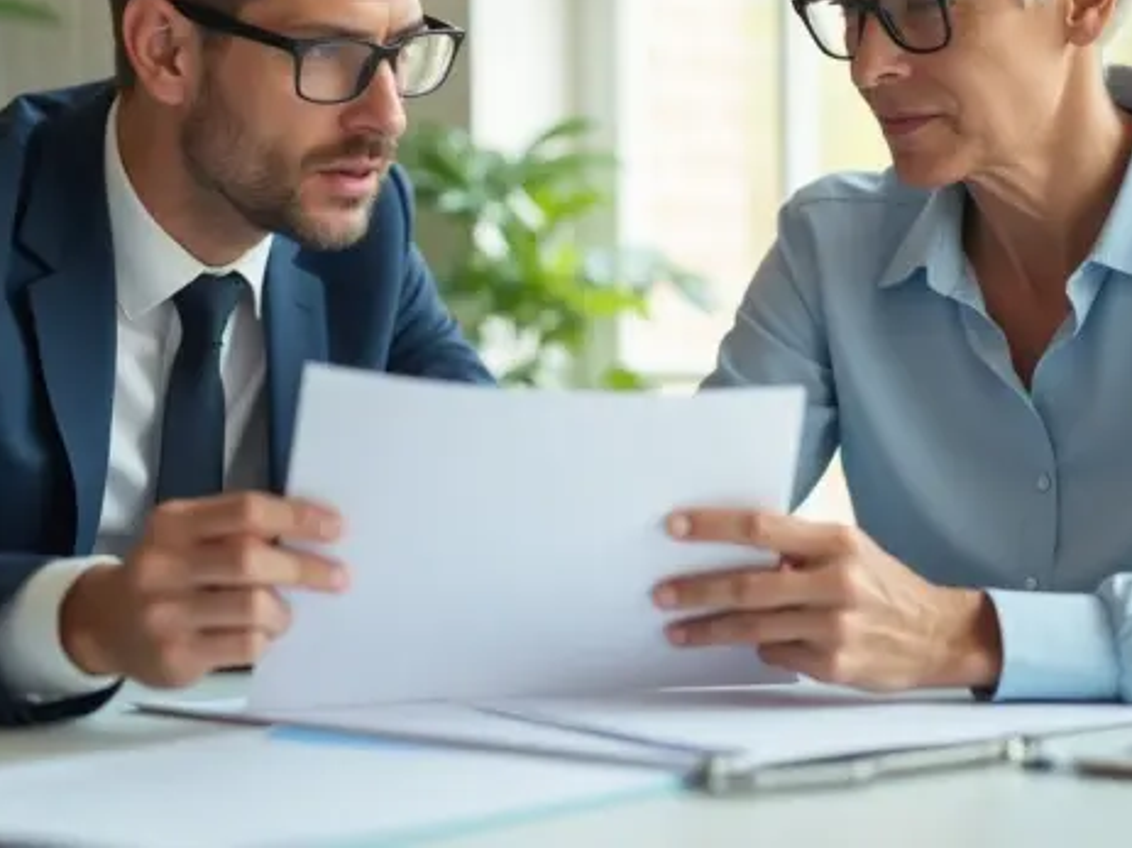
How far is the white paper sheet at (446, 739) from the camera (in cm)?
137.6
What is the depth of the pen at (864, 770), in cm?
129.0
